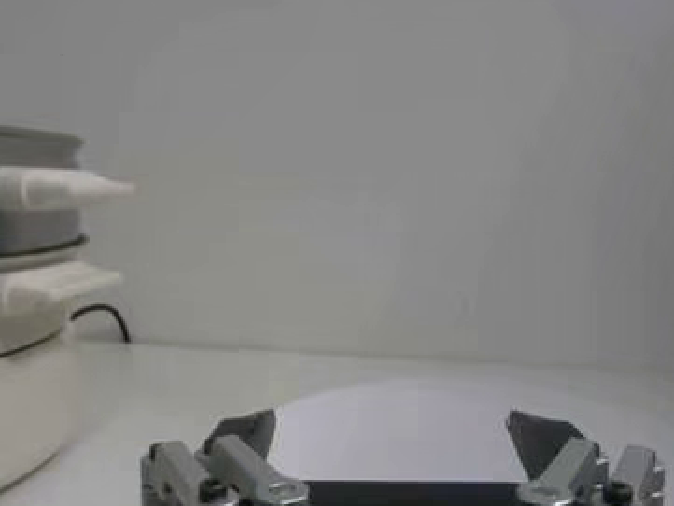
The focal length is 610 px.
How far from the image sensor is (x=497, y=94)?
0.650m

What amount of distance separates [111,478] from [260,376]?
22.7 cm

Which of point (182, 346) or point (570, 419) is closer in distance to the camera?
point (570, 419)

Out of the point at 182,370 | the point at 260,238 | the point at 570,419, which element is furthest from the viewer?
the point at 260,238

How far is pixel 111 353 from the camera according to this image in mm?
678

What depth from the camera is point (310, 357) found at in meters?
0.682

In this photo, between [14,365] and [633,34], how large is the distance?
2.086 feet

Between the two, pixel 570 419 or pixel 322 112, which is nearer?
pixel 570 419

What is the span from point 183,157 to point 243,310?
0.184 meters

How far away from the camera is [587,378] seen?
2.091 feet

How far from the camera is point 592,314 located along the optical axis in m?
0.668

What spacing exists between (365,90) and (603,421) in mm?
406

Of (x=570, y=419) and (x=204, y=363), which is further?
(x=204, y=363)

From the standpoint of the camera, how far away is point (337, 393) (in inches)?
18.70

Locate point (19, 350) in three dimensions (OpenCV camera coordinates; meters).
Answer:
(-0.191, 0.059, 0.373)

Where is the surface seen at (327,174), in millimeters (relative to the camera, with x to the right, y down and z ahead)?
(-9, -85, 678)

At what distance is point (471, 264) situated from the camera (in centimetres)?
67.5

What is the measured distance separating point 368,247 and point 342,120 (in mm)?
141

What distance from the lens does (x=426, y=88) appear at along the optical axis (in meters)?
0.657

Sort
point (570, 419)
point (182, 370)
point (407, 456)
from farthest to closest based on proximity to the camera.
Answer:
point (182, 370)
point (570, 419)
point (407, 456)

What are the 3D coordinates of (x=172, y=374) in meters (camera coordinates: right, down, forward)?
(-0.164, 0.122, 0.617)

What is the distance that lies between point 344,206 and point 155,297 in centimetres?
24.4

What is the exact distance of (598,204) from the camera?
2.143 feet
